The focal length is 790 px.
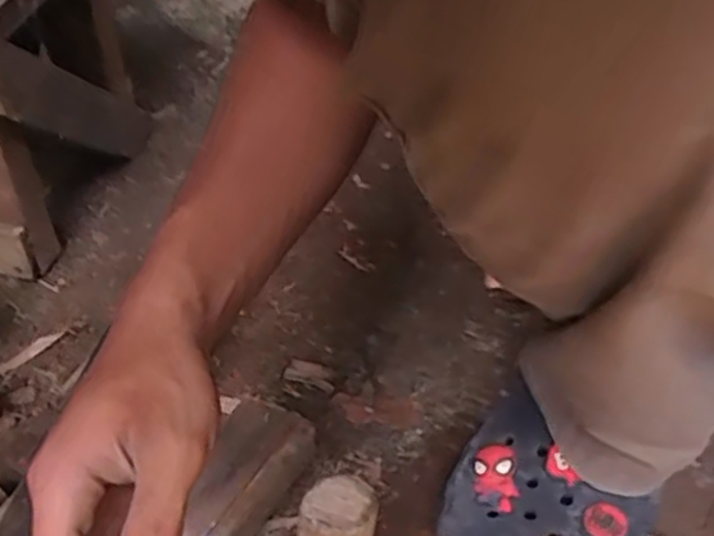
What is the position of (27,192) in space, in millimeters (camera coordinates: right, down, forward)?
(-285, -66, 664)

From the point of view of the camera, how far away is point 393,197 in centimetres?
78.7

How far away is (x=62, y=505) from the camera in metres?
0.268

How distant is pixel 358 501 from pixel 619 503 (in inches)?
8.03

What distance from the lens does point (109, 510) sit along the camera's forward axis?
0.952ft

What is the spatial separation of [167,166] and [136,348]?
1.710 ft

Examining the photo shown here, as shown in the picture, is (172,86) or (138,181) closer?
(138,181)

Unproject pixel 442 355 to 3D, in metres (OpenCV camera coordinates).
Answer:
(0.067, 0.072, 0.654)

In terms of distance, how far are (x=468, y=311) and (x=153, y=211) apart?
1.017ft

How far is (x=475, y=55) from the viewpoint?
0.523ft

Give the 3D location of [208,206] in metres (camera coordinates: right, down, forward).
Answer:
(-0.070, -0.028, 0.368)

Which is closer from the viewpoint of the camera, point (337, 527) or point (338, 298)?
point (337, 527)

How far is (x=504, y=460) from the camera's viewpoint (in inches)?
17.68

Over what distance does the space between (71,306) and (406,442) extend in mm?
313

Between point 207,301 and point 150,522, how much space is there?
0.354ft

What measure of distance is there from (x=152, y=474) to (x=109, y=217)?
551mm

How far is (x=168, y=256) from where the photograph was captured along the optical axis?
341 mm

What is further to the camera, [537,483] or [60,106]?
[60,106]

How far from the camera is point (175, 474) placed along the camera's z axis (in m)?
0.275

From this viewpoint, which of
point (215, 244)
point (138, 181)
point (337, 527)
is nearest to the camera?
point (337, 527)

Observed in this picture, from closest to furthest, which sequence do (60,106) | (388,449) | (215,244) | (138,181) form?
1. (215,244)
2. (388,449)
3. (60,106)
4. (138,181)

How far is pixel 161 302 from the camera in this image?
32.3 cm

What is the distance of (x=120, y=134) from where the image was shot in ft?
2.666
